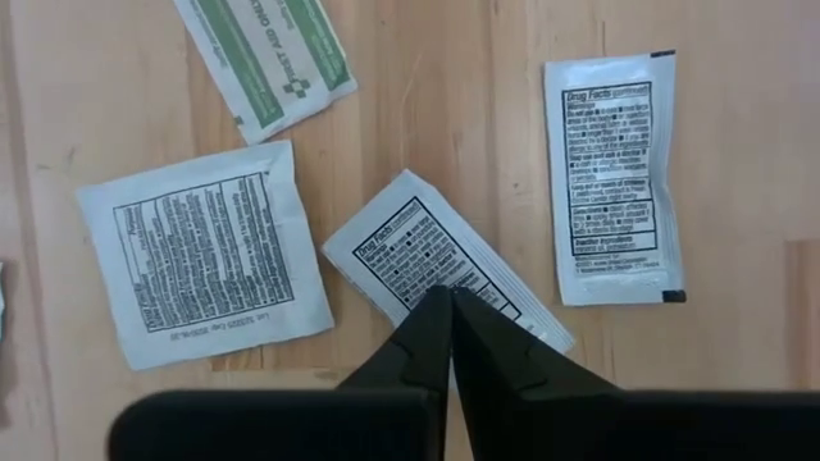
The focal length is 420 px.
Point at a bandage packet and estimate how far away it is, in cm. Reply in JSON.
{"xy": [610, 94], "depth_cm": 10.1}
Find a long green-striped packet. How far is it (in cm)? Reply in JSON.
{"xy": [265, 40], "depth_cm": 9.9}
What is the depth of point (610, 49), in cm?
10.0
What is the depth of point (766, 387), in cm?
11.0
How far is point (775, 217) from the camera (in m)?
0.105
